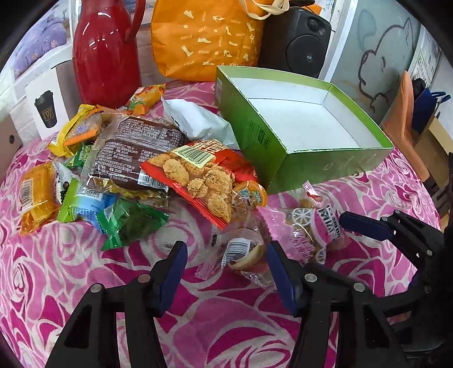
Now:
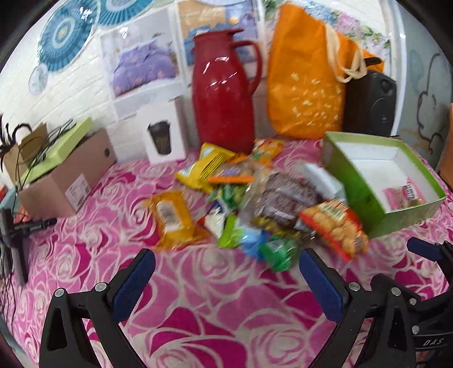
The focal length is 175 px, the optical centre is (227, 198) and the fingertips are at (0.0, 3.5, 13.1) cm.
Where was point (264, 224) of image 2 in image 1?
[105, 186]
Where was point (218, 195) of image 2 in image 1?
[72, 159]
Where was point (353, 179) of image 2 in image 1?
[245, 115]
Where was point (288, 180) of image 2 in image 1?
[141, 123]
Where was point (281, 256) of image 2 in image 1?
[114, 226]
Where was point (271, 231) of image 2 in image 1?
[117, 193]
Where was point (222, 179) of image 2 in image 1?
[74, 139]
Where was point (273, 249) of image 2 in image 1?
[107, 217]
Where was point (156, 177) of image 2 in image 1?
[39, 153]
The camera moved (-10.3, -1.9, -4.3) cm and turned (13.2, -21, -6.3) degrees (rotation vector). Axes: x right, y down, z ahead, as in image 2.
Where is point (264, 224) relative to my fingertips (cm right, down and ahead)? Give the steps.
Match in image 1: (105, 186)
Lens distortion: too large to triangulate
Estimated depth ~ 20.6 cm
Right of the camera = (x - centre x) * depth / focal length = (264 - 227) * 20.6 / 175 = 4.4 cm
Down from the camera = (y - centre y) * depth / focal length = (224 - 198) * 20.6 / 175 = 3.1 cm
From the fingertips = (right, down, depth) - fingertips = (4.4, 3.1, 20.6) - (0.0, 3.5, 13.1) = (4.4, -0.4, 7.5) cm
Between the fingers? no
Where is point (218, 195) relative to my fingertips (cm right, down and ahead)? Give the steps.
Match in image 1: (72, 159)
Lens distortion: too large to triangulate
Estimated depth ~ 25.3 cm
Right of the camera = (x - centre x) * depth / focal length = (218 - 227) * 25.3 / 175 = -1.3 cm
Down from the camera = (y - centre y) * depth / focal length = (195 - 198) * 25.3 / 175 = -0.4 cm
From the fingertips = (right, down, depth) - fingertips = (-1.3, -0.4, 25.3) - (0.0, 3.5, 13.1) = (-1.3, -3.9, 12.2) cm
Between the fingers? no
